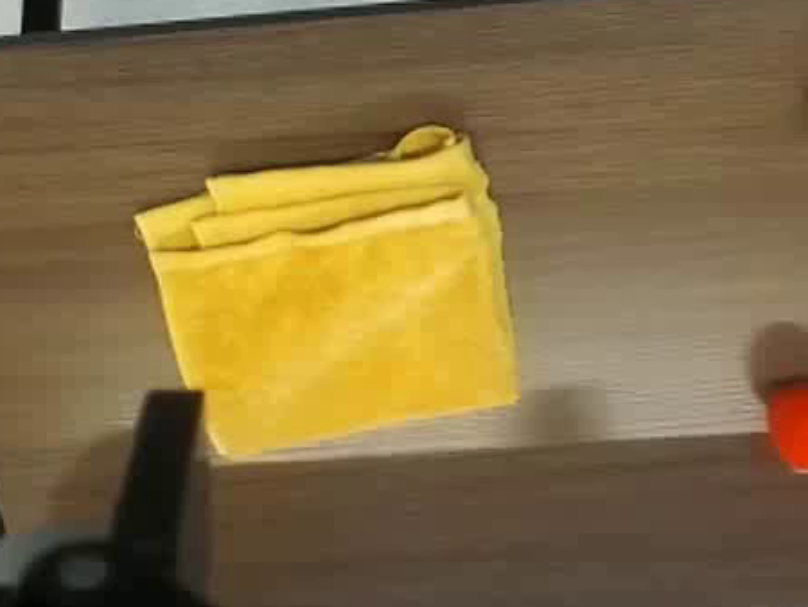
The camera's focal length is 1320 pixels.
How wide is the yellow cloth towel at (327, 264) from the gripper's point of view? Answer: Looks like 18.6 cm.
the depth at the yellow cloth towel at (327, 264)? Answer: About 69.9 cm.
